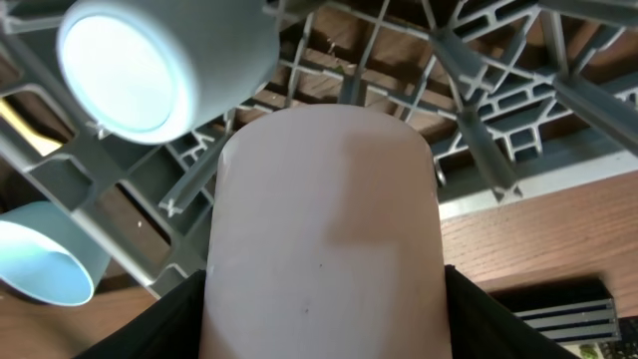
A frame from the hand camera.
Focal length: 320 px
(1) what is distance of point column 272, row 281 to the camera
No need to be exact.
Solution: 3 in.
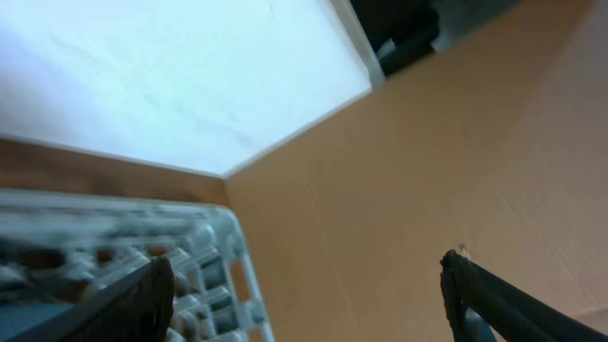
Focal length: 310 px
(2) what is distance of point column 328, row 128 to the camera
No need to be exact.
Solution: 22 in.
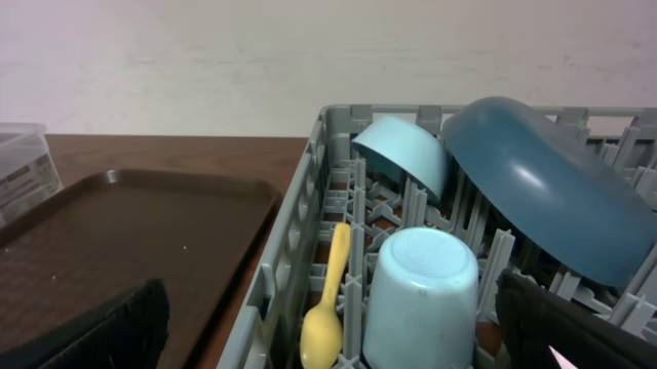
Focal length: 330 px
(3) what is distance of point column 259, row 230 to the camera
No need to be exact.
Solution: 15 in.
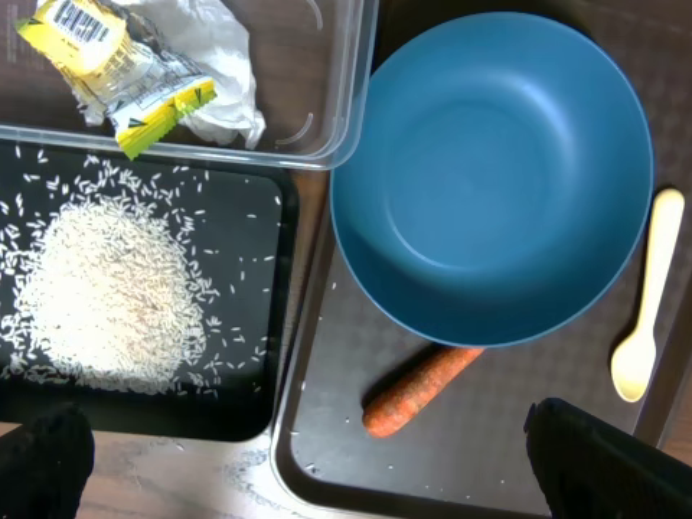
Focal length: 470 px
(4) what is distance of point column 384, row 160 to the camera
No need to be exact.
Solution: 13 in.
